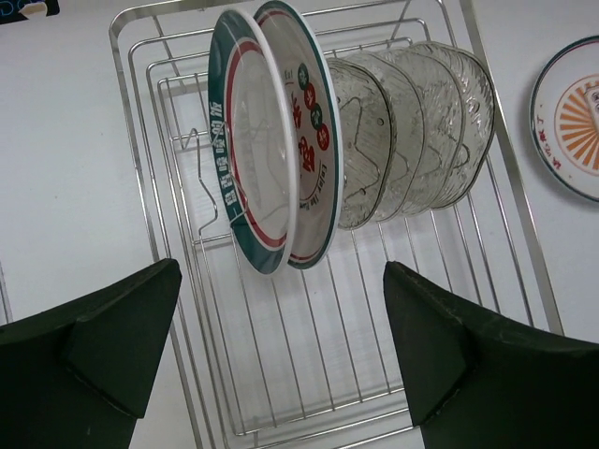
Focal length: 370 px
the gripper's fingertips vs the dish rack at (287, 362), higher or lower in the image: higher
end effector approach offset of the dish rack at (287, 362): 0.05 metres
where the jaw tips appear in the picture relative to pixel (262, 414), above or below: above
